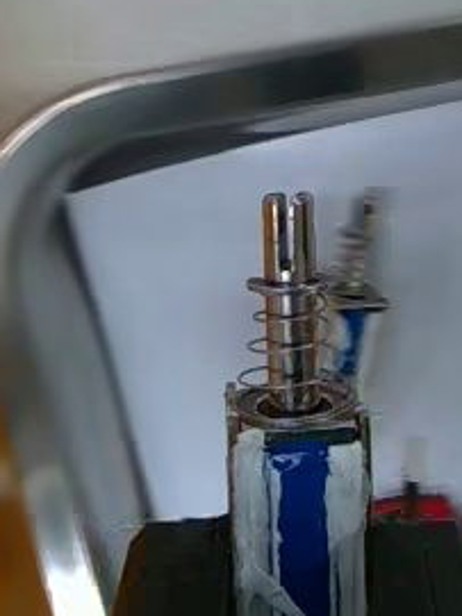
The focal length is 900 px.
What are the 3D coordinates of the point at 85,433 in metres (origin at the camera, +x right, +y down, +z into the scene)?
(-0.032, 0.027, 0.212)

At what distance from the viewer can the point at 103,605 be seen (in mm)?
216

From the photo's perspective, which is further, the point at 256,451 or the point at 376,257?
the point at 376,257

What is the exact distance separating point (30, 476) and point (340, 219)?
0.087 meters

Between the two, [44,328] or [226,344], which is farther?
[226,344]

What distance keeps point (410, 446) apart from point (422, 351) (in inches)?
1.05

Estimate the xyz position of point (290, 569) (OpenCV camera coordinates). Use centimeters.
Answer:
(0.6, 2.7, 10.1)

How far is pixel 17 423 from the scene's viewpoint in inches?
7.64

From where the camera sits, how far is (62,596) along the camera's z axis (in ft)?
0.697

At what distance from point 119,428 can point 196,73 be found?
9.4 cm

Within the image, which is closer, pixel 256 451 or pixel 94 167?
pixel 256 451

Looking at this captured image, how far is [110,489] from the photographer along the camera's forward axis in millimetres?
222

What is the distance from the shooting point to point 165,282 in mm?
213

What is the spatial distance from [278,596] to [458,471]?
0.490 feet

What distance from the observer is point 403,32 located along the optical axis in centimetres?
16.4

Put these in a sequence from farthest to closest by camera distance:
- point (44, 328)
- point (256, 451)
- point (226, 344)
1. point (226, 344)
2. point (44, 328)
3. point (256, 451)

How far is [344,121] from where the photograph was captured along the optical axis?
0.199 meters

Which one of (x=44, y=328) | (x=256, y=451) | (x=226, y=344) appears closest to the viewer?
(x=256, y=451)

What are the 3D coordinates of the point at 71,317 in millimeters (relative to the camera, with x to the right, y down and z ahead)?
(-35, 1, 207)

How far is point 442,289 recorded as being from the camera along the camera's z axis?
218 mm

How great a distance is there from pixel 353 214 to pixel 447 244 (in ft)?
0.080

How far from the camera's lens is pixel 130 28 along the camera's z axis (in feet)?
0.625

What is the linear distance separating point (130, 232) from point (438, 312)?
7.7cm
